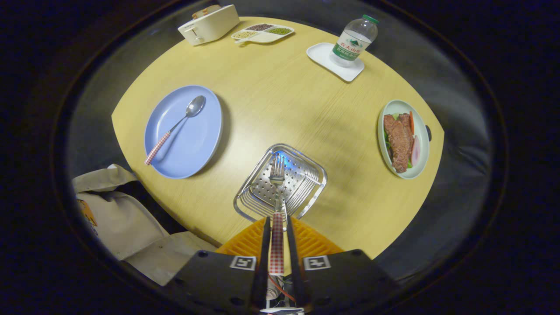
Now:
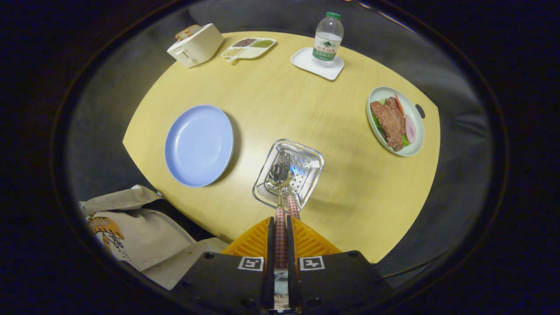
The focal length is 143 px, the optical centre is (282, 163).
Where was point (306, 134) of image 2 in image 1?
[306, 136]
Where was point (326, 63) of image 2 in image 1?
[345, 63]
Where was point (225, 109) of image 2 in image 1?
[219, 93]
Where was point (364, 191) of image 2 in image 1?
[355, 207]
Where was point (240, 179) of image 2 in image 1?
[223, 175]
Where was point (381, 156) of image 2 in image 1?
[380, 173]
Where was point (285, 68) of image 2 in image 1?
[297, 59]
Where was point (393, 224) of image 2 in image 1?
[375, 241]
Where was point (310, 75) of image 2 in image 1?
[325, 70]
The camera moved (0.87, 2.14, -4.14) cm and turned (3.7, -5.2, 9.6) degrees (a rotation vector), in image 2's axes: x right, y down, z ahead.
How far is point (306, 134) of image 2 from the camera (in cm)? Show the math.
In image 1: (306, 136)
Lens distortion: small
Corrected for the turn = (306, 136) rotated by (-3.7, 5.2, -9.6) degrees = (315, 140)
Disparity in x = 315 - 306 = 9 px, too small to triangulate
Depth by eye ~ 30.3 cm
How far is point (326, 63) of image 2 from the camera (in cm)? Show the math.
In image 1: (345, 63)
Lens distortion: too large to triangulate
Depth by eye ~ 28.3 cm
